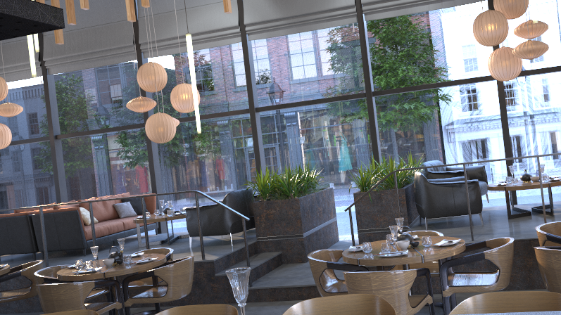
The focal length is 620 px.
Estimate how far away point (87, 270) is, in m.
6.212
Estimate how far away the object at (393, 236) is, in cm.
533.8
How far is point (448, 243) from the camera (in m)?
5.417
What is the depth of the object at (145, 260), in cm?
644.8
